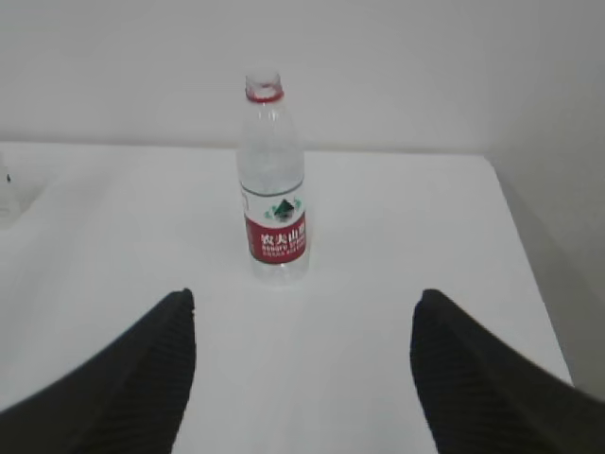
Question: Judging by the image, how wide do you think the bottle @ (272, 181) is? Round it.
Answer: around 6 centimeters

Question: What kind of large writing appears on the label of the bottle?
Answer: White Chinese characters

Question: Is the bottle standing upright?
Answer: Yes, it is upright.

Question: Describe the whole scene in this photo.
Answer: A clear plastic bottle with a red and white label stands on a plain white surface in front of a light grey background. Two dark gripper fingers reach in from the bottom corners. Part of a whitish object is visible at the left edge.

